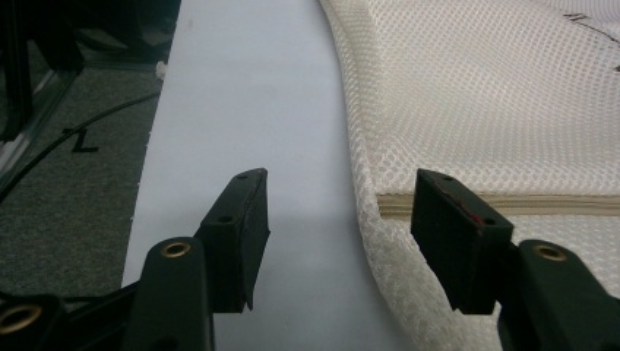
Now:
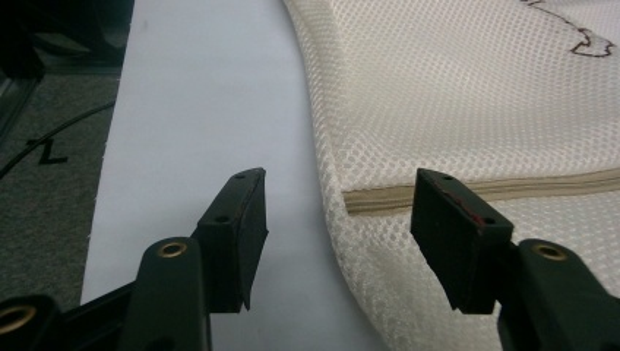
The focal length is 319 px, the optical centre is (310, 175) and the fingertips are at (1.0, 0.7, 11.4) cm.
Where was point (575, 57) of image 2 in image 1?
[619, 75]
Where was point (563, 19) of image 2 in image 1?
[609, 37]
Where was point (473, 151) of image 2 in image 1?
[508, 164]
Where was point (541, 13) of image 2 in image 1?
[585, 29]
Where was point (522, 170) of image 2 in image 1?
[559, 186]
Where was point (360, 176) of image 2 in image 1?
[394, 180]
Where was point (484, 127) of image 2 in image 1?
[520, 141]
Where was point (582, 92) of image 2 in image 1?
out of view
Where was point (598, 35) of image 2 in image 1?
out of view
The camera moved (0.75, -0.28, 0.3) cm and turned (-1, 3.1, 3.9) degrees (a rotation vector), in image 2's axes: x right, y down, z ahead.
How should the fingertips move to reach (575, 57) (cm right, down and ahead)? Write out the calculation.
In image 1: (619, 75)
Lens distortion: small
Without the rotation = (619, 75) rotated by (1, -3.1, -3.9) degrees = (582, 54)
Parallax in x = 582 - 575 = 7 px, too small to triangulate
Estimated depth: about 20.7 cm
Right of the camera: about 17.4 cm
Down from the camera: about -7.8 cm
From the fingertips = (right, down, depth) - fingertips = (17.4, -7.8, 20.7) - (1.0, 0.7, 11.4) = (16.4, -8.5, 9.3) cm
If I closed now, would that point be between the fingertips? no
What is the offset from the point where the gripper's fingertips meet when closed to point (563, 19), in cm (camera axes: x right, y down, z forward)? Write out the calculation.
In image 1: (609, 37)
Lens distortion: small
Without the rotation = (609, 37) rotated by (1, -3.1, -3.9) degrees = (571, 18)
Parallax in x = 571 - 563 = 8 px, too small to triangulate
Estimated depth: about 22.8 cm
Right of the camera: about 18.3 cm
Down from the camera: about -11.3 cm
From the fingertips = (right, down, depth) - fingertips = (18.3, -11.3, 22.8) - (1.0, 0.7, 11.4) = (17.3, -12.0, 11.4) cm
If I closed now, would that point be between the fingertips? no
